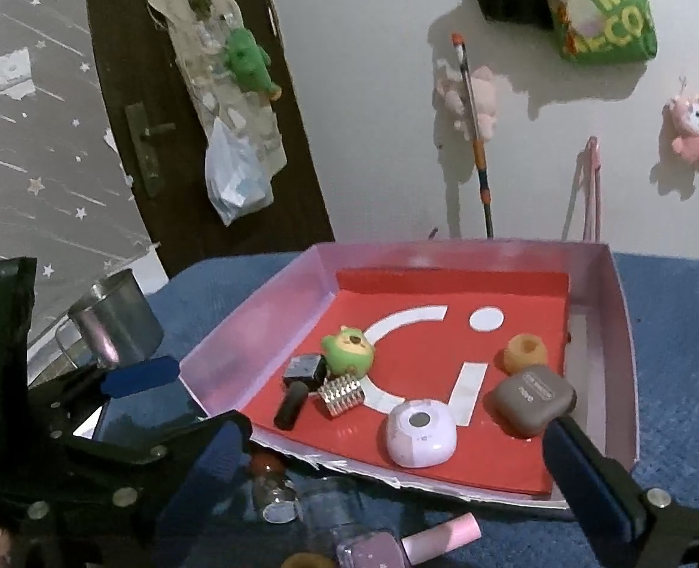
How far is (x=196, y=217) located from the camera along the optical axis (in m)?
0.966

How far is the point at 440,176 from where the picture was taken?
1.266 meters

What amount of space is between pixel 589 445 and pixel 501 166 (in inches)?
49.04

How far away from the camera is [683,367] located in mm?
195

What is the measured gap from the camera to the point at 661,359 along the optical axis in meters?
0.212

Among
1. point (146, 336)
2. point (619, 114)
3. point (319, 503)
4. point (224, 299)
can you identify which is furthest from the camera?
point (619, 114)

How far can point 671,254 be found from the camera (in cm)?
95.7

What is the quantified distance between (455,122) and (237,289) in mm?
880

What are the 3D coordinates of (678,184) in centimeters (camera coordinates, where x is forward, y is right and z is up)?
(83.5, 109.2, 37.7)

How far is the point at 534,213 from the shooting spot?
116.8cm

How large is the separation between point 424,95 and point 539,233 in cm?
64.2

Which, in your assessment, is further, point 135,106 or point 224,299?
point 135,106

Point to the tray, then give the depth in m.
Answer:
(622, 353), 0.177 m

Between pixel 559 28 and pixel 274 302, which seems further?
pixel 559 28

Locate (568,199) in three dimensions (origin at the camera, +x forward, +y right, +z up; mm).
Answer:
(1081, 745, 310)

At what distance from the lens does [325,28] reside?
1.124m

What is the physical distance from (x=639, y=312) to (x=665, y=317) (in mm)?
29

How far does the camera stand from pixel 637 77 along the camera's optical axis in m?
0.746
